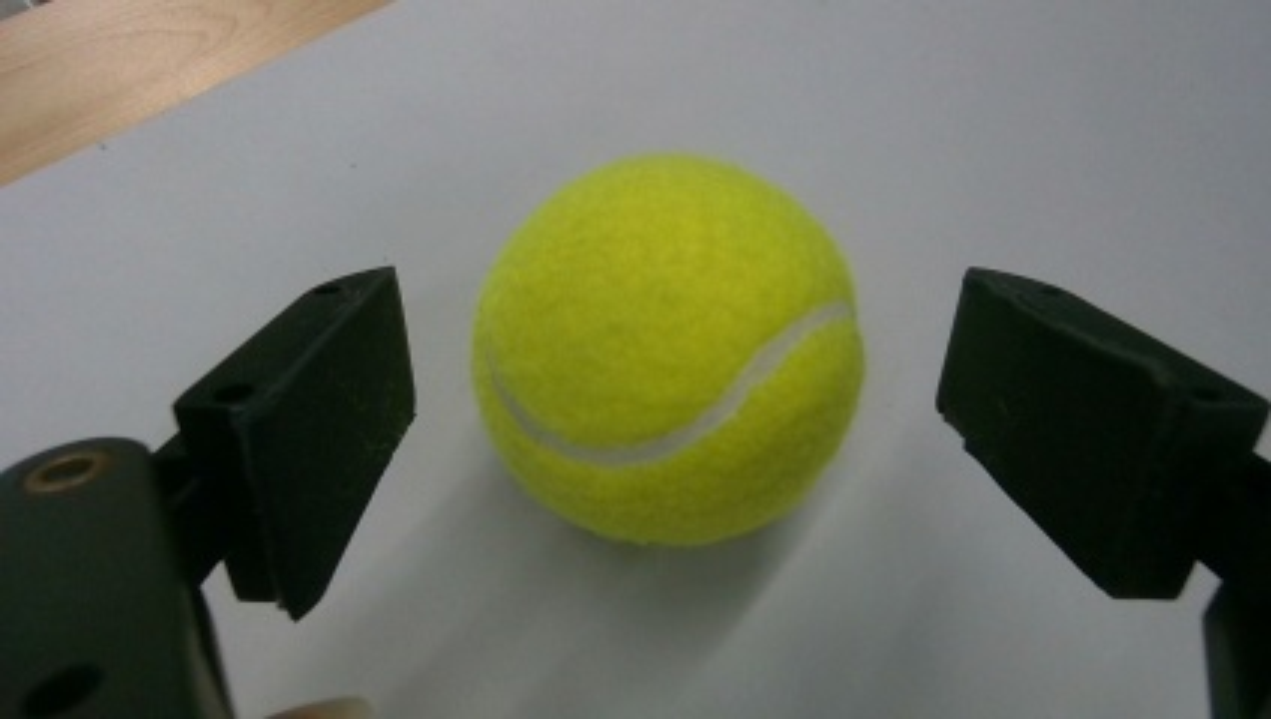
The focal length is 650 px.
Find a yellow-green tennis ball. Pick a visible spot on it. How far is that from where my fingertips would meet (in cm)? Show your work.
Where the fingertips would meet: pixel (663, 331), depth ≈ 10.8 cm
Yellow-green tennis ball: pixel (669, 358), depth ≈ 8.4 cm
Forward = object depth − fingertip depth = 8.4 − 10.8 = -2.4 cm
Right of the fingertips ≈ 0.0 cm
Down from the fingertips ≈ 0.4 cm
Straight-line distance = √(forward² + right² + down²) = √((-2.4)² + 0.0² + 0.4²) = 2.4 cm
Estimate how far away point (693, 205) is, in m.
0.090
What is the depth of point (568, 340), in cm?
8.8
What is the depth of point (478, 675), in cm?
11.9
